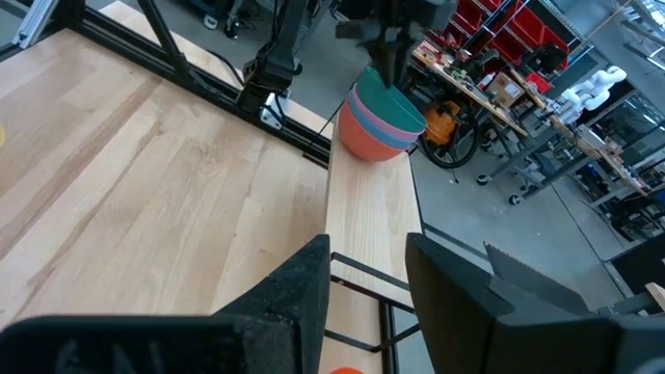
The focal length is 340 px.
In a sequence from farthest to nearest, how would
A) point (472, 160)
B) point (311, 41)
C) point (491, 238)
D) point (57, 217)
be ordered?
point (472, 160) > point (311, 41) > point (491, 238) > point (57, 217)

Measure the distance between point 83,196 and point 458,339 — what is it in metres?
0.54

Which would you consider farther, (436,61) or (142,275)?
(436,61)

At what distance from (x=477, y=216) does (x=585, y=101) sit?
1359 mm

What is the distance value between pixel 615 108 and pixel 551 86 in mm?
1666

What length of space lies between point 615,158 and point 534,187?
1849mm

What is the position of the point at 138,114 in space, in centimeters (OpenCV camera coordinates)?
(-35.0, -13.4, 60.1)

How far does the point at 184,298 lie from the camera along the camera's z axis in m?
0.45

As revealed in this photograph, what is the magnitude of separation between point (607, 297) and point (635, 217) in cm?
224.2

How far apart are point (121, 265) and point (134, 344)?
1.569 ft

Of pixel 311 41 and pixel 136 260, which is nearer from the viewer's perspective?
pixel 136 260

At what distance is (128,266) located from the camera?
0.44 metres

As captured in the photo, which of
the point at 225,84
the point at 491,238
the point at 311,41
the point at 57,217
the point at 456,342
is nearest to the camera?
the point at 456,342

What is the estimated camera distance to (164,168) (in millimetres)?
562

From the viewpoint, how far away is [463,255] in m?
2.52

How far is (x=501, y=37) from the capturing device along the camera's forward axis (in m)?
4.07

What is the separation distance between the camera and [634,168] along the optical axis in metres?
4.54

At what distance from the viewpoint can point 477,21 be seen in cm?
389.6

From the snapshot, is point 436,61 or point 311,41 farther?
point 311,41

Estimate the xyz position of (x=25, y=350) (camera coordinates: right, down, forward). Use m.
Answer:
(-0.033, 0.017, 0.036)

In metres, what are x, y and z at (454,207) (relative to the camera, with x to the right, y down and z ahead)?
(1.052, 0.158, 2.936)

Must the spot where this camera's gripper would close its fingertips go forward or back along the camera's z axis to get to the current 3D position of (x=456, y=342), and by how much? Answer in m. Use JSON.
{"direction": "back", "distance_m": 0.037}

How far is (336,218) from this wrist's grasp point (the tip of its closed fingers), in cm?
39.5

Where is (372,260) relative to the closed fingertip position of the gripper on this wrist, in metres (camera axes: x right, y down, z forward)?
(0.045, 0.084, 0.378)

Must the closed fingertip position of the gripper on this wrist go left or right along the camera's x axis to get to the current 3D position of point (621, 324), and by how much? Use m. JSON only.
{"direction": "right", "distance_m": 0.020}

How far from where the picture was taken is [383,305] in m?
0.63

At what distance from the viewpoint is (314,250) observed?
0.296 feet
